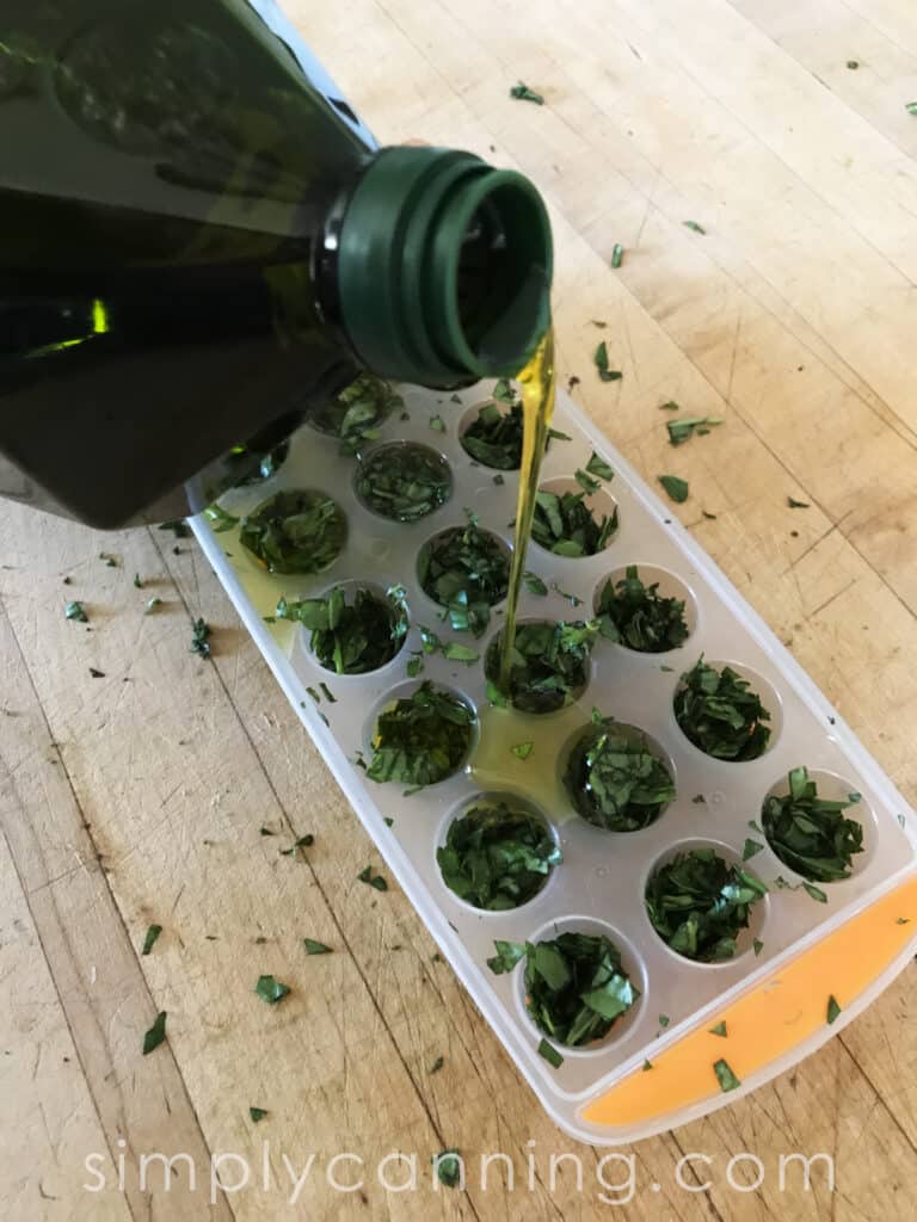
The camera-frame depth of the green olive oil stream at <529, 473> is 31.4 cm.
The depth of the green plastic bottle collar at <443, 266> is 23.1 cm.
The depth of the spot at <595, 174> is 45.2 cm.
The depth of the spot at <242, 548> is 37.0 cm.
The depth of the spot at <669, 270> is 43.5 cm.
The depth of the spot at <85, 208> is 25.7 cm.
